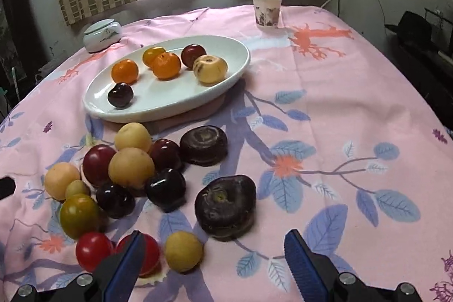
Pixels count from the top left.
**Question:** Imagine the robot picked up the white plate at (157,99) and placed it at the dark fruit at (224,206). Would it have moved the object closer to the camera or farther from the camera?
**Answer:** Closer.

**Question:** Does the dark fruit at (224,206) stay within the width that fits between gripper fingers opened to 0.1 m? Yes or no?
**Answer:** Yes.

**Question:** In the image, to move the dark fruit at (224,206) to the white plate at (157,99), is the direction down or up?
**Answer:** Up.

